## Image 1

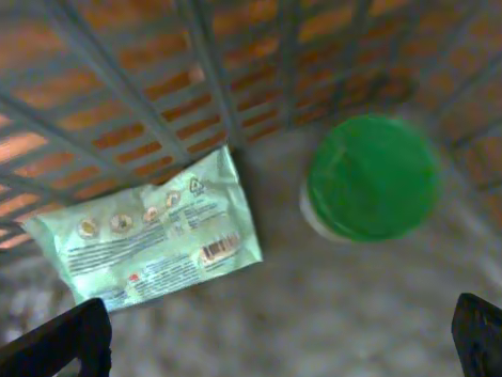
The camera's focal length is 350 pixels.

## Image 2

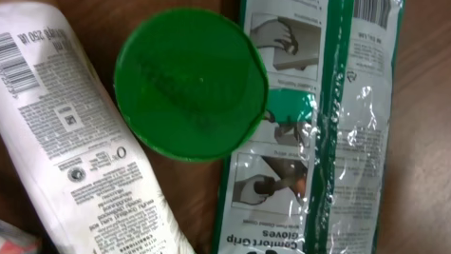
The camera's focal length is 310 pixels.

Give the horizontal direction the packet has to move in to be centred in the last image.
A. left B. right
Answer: A. left
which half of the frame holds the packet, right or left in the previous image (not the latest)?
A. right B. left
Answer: B. left
